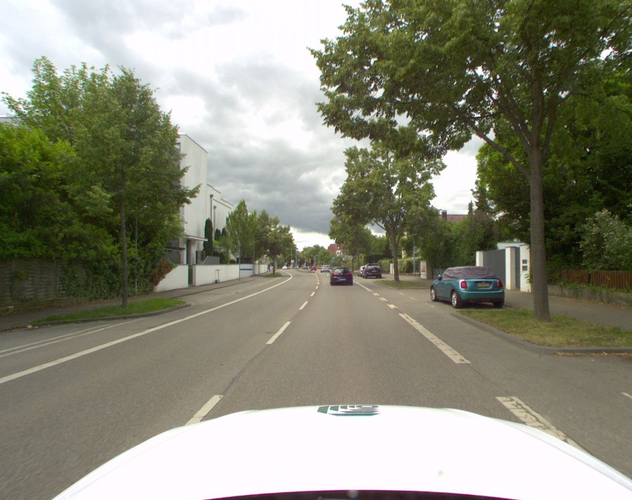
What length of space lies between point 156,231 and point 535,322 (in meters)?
18.3

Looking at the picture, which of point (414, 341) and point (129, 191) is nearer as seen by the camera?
point (414, 341)

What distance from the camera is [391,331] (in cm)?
850

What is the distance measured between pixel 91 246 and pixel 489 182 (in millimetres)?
16183

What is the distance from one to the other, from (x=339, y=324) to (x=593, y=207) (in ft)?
35.6

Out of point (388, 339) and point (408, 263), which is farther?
point (408, 263)

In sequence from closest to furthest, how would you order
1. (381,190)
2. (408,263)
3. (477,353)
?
(477,353), (381,190), (408,263)

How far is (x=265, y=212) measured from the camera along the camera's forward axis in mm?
56163

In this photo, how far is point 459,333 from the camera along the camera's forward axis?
771 centimetres

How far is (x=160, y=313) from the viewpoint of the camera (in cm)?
1329

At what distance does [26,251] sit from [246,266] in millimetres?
39918

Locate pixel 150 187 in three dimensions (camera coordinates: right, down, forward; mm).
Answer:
(-6240, -2322, 14817)

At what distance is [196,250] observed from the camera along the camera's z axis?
36.7 metres

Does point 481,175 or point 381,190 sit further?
point 381,190

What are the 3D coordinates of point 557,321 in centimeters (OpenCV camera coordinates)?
(543, 159, 789)

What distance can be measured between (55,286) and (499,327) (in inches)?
594

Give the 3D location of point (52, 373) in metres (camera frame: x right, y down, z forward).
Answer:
(-3.94, 1.85, 5.88)

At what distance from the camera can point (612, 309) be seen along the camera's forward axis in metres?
9.91

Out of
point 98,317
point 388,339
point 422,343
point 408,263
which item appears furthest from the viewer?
point 408,263

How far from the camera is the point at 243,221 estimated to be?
2055 inches

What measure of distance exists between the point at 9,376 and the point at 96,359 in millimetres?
1143

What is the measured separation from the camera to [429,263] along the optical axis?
104ft

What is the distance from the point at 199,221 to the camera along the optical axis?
37522 millimetres
